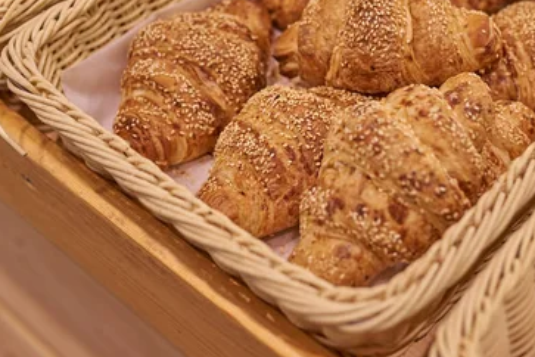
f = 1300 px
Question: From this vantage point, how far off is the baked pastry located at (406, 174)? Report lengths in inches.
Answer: Depth: 26.6 inches.

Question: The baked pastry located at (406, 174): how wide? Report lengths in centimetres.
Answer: About 8.1 centimetres, judging by the image.

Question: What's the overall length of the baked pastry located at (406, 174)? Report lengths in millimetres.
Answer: Estimated 142 millimetres.

